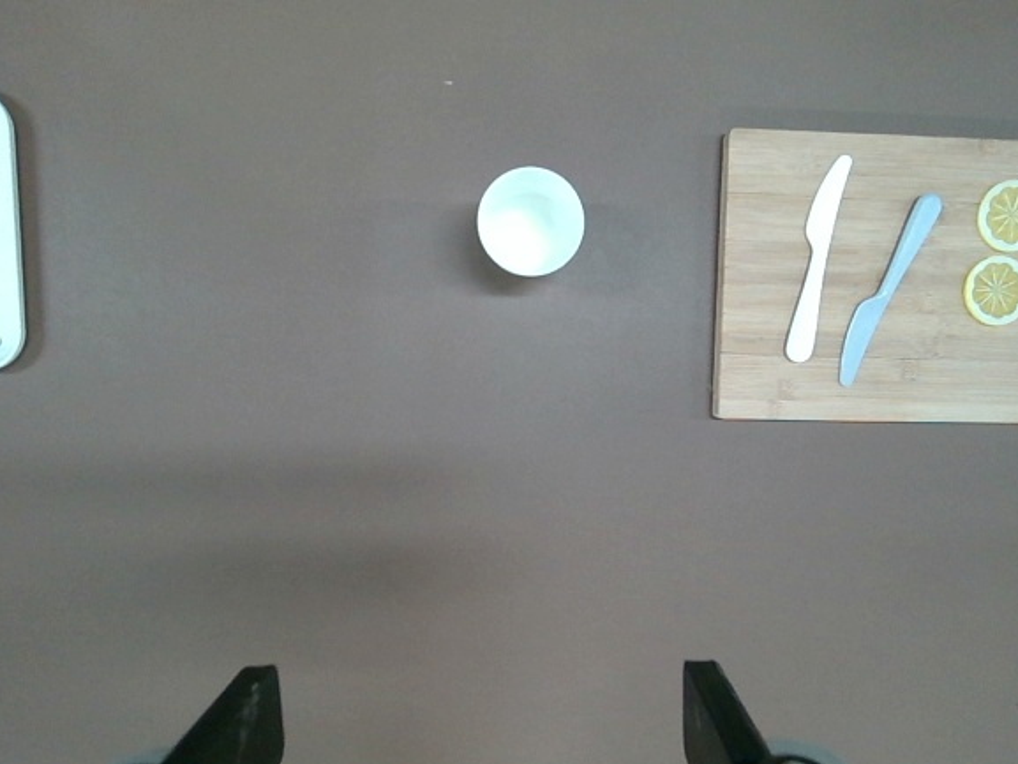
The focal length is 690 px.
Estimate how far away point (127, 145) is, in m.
0.54
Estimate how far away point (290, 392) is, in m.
0.56
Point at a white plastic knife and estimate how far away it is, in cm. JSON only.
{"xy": [826, 203], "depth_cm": 55.4}
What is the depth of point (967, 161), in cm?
56.3
